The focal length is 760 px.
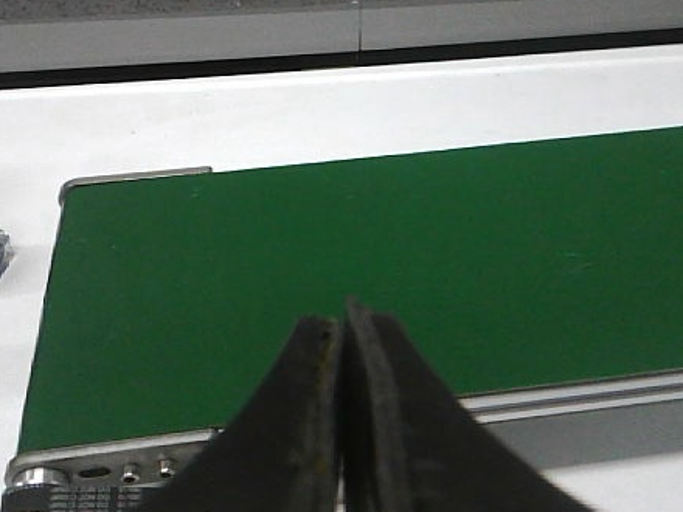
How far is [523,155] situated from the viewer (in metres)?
0.412

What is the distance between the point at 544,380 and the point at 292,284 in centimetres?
11.8

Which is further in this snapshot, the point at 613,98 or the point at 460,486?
the point at 613,98

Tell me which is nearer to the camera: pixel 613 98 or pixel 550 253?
pixel 550 253

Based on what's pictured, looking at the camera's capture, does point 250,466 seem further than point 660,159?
No

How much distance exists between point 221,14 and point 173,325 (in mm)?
291

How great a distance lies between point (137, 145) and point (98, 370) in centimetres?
23.8

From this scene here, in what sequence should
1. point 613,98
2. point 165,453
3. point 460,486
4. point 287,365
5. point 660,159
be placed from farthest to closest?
point 613,98
point 660,159
point 165,453
point 287,365
point 460,486

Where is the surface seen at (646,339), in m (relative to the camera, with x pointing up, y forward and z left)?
(-0.035, 0.334, -0.131)

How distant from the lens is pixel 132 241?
37.5cm

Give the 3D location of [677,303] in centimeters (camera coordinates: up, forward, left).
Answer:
(-2.1, 34.6, -15.0)

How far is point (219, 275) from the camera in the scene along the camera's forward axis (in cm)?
36.0

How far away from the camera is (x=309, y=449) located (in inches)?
3.16

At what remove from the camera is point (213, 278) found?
35.9 centimetres

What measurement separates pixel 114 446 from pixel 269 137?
0.279m

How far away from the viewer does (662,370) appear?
32.4cm

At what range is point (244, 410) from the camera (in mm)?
89

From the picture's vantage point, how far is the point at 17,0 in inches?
20.43

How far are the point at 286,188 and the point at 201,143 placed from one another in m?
0.152

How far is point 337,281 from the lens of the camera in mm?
357

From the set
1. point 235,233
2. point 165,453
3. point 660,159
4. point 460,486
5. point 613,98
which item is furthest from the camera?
point 613,98

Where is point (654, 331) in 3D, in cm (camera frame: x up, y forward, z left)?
(-3.2, 33.6, -13.6)

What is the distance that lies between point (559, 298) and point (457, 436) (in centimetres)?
27.9
